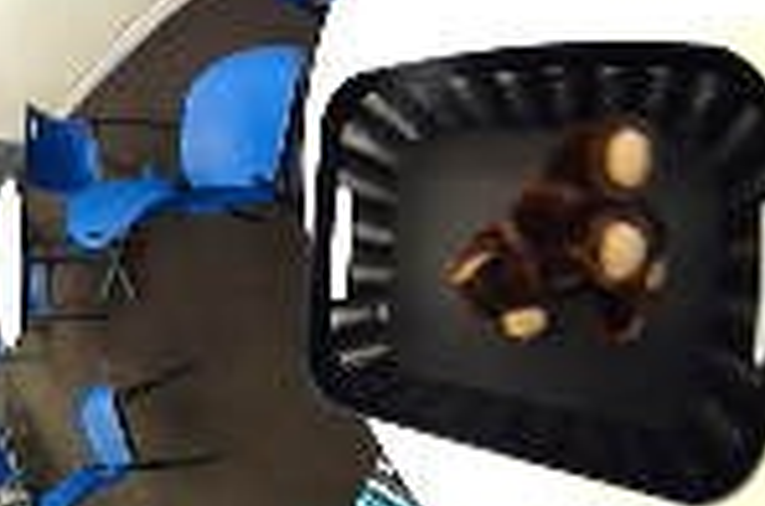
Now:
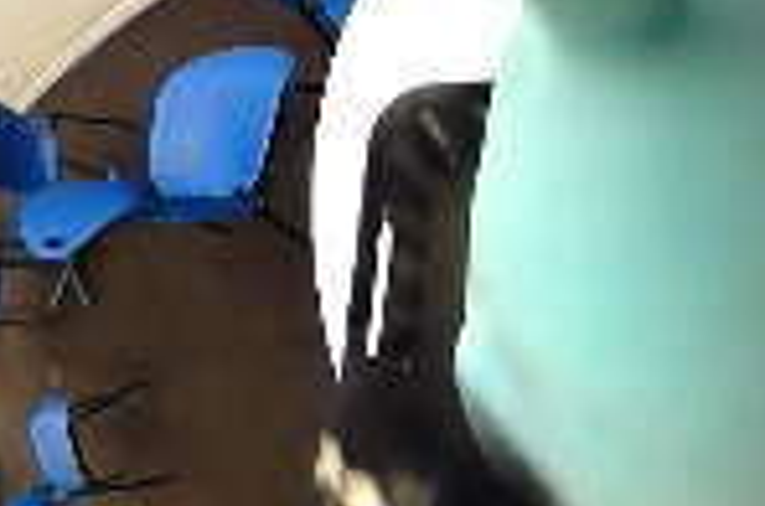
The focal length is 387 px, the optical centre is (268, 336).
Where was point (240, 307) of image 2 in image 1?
[274, 290]
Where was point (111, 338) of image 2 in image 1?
[156, 325]
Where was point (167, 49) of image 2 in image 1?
[201, 49]
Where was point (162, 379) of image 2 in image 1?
[204, 362]
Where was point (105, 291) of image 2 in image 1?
[149, 282]
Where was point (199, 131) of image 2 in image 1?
[224, 126]
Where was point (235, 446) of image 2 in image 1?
[272, 424]
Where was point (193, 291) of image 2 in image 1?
[231, 278]
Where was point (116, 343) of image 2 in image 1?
[161, 330]
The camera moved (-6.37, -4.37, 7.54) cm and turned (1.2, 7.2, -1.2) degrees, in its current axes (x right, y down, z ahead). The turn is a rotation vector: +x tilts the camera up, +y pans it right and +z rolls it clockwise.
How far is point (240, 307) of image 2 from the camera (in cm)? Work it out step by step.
Same point in image 1: (274, 290)
Lens distortion: small
With the camera's turn undone = (274, 290) rotated by (-1.2, -7.2, 1.2) degrees = (226, 298)
Shift in x = 226 - 240 = -14 px
Pixels from centre = 226 - 268 = -42 px
Depth = (focal length * move right - pixels from centre * move ahead) / shift = (387 * (-6.37) - (-42) * 7.54) / (-14) = (-2465.19 - (-316.68)) / (-14) = -2148.51 / (-14) = 153.5 cm
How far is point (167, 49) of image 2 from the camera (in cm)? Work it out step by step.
Same point in image 1: (201, 49)
Lens distortion: too large to triangulate
Estimated depth ≈ 177.2 cm
